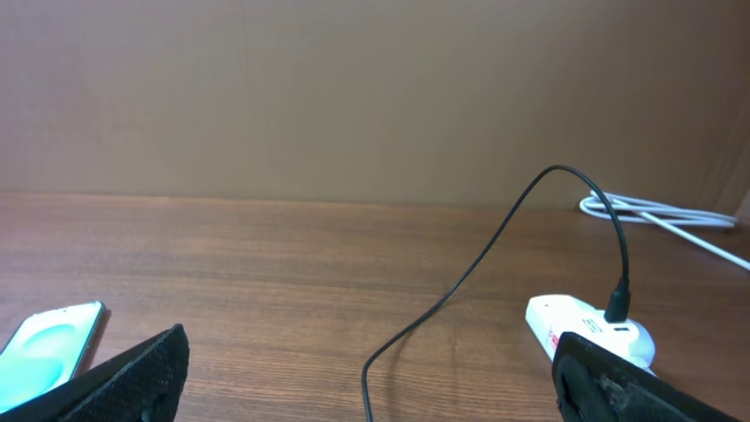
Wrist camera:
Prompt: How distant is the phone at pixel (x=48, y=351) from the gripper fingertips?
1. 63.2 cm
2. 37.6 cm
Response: 2.

